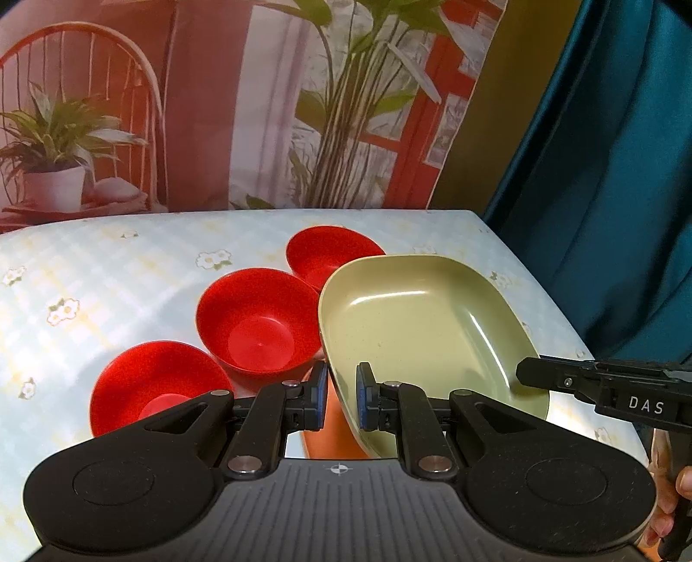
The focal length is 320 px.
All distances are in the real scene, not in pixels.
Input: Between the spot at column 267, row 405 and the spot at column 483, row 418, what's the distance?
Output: Approximately 5.9 centimeters
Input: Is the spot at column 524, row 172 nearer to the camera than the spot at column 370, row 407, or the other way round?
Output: The spot at column 370, row 407
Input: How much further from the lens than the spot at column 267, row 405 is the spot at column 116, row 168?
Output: Approximately 30.4 centimeters
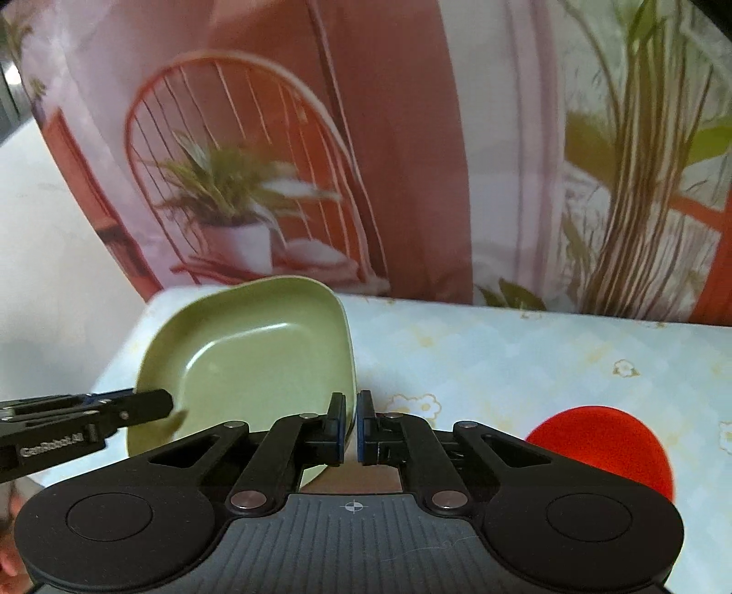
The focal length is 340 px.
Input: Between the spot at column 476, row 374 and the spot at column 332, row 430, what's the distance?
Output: Approximately 21.0 centimeters
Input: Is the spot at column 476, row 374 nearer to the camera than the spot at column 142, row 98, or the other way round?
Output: The spot at column 476, row 374
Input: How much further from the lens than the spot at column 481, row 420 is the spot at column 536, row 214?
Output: Approximately 4.5 centimeters
